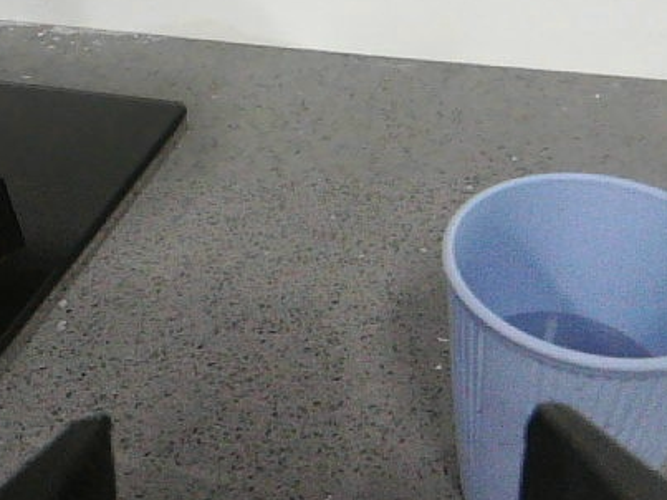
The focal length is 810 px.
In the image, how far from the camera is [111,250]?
1.309 ft

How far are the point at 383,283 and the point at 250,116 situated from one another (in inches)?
6.74

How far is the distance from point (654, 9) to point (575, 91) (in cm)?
6.5

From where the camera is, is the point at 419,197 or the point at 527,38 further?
the point at 527,38

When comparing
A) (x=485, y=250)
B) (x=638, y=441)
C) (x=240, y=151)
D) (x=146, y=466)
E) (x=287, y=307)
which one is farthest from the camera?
(x=240, y=151)

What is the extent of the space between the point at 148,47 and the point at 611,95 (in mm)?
311

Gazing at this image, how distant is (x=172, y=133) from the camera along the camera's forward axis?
480 millimetres

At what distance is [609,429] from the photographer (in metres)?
0.212

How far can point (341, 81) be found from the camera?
0.525 metres

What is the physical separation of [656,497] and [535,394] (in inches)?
4.88

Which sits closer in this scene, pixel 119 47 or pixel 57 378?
pixel 57 378

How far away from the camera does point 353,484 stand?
292 millimetres

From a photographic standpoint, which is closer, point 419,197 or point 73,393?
point 73,393

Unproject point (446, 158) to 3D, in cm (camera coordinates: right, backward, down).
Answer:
(6.3, -45.8, -5.2)

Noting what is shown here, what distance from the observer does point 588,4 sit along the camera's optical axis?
1.641 feet

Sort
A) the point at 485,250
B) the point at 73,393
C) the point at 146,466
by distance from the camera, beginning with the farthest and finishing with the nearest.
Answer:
1. the point at 73,393
2. the point at 146,466
3. the point at 485,250

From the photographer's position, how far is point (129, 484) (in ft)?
0.962

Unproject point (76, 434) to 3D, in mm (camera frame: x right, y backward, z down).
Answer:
(-33, -105, 24)

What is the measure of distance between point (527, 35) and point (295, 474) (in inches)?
13.57

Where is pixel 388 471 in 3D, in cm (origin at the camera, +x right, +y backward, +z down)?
(2.0, -29.7, 8.1)

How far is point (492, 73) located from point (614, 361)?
1.199 ft

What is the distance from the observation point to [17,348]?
13.68 inches

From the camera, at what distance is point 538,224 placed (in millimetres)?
254
